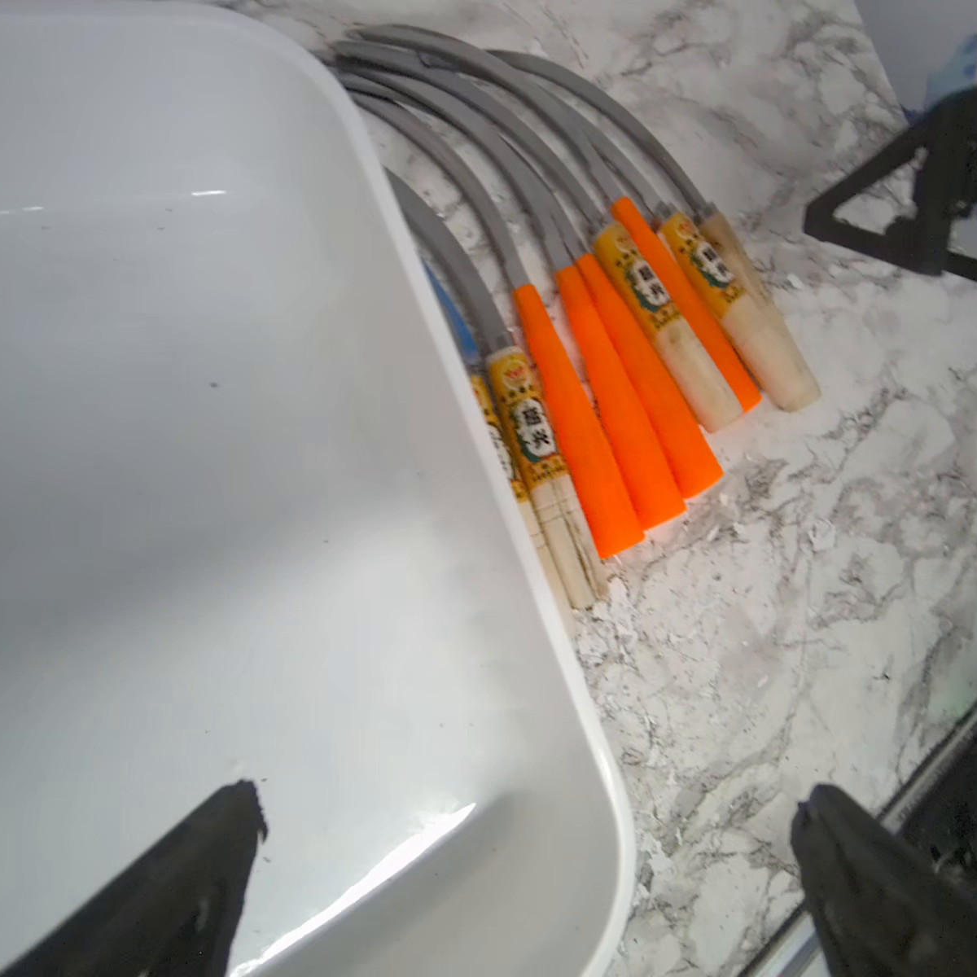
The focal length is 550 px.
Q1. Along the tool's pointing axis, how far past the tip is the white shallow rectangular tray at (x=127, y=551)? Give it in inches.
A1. About 4.8 in along the axis.

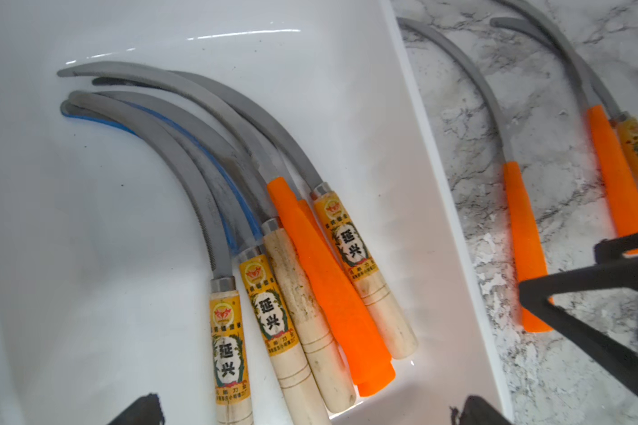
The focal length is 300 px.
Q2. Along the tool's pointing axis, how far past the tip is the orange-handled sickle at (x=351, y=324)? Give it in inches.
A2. About 3.7 in along the axis.

